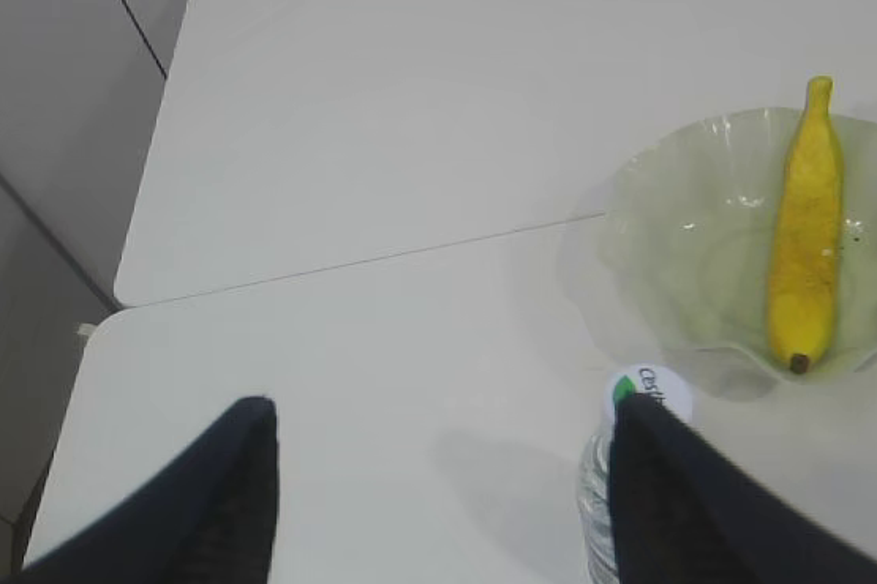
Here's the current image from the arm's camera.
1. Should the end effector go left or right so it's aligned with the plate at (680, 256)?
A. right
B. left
A.
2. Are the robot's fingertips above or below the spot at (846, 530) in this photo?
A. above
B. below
A.
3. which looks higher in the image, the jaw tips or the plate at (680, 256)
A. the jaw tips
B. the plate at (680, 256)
B.
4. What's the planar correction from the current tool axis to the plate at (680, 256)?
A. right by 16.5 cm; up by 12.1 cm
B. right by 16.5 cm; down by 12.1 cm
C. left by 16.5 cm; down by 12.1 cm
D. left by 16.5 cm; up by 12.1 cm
B.
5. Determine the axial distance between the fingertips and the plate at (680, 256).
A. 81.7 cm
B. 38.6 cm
B.
